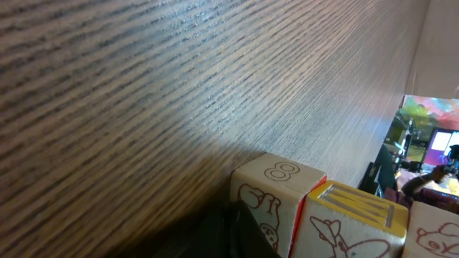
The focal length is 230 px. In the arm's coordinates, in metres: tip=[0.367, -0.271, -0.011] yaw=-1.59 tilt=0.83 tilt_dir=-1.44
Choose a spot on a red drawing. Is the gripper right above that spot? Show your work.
Red drawing: at (439, 241)
Where the gripper would land: (219, 206)
Gap right in the image: about 0.032 m
Gap up in the image: about 0.005 m, after correcting for the viewing angle (in raw pixels, the point is below the landing spot)
Image right, in the arm's axes = (cos(yaw), sin(yaw)) = (cos(-1.59), sin(-1.59)) = (-0.019, -1.000)
Image up, in the arm's axes = (-sin(yaw), cos(yaw)) = (1.000, -0.019)
Move = gap right * image right + gap up * image up = 0.032 * (-0.019, -1.000) + 0.005 * (1.000, -0.019) = (0.004, -0.032) m
Goal = tip + move = (0.367, -0.271) + (0.004, -0.032) = (0.371, -0.303) m
Length of the move = sqrt(0.004^2 + (-0.032)^2) = 0.032 m
Lined up (within 0.02 m)? 0.032 >= 0.02, so no
